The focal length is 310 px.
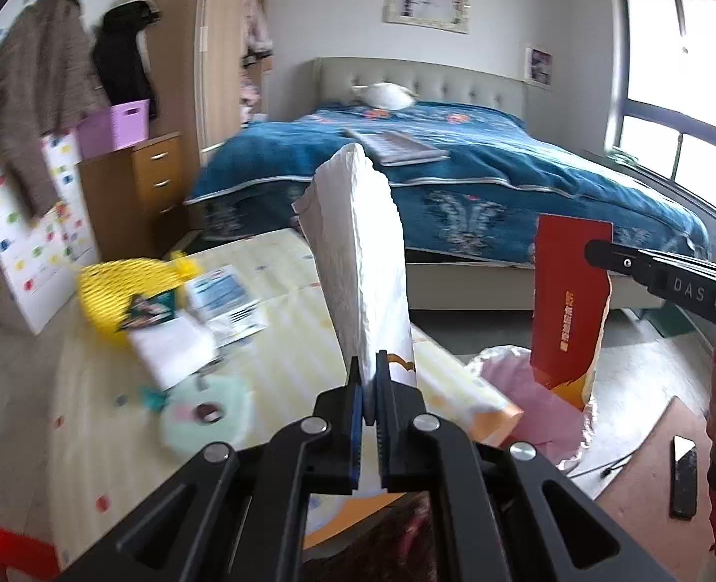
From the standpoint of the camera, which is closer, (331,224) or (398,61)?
(331,224)

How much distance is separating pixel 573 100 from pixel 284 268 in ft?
9.447

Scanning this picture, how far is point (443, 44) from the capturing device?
1915 millimetres

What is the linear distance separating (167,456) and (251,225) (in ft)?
1.848

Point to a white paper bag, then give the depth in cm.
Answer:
(363, 274), 11.2 cm

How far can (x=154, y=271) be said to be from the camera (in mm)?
345

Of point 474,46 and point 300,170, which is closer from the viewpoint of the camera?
point 300,170

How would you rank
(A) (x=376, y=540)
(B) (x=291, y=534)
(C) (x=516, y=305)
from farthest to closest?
(C) (x=516, y=305) > (A) (x=376, y=540) > (B) (x=291, y=534)

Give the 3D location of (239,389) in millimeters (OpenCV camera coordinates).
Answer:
(-110, 91, 262)

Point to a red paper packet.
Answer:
[568,304]

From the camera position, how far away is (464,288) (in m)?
0.798

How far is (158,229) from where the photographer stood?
1260 mm

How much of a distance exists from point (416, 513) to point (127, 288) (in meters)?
0.429

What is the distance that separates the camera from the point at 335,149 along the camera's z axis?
572mm

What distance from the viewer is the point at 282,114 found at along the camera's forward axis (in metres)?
2.230

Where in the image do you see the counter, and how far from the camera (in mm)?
(278, 349), 312 mm

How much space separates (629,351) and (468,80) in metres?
2.274

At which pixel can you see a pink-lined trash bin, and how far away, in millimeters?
(543, 399), 504 millimeters

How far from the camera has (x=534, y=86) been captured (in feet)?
6.396

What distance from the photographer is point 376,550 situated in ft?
0.774

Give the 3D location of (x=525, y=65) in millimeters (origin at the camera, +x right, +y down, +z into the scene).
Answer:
(1508, -2067, 1946)
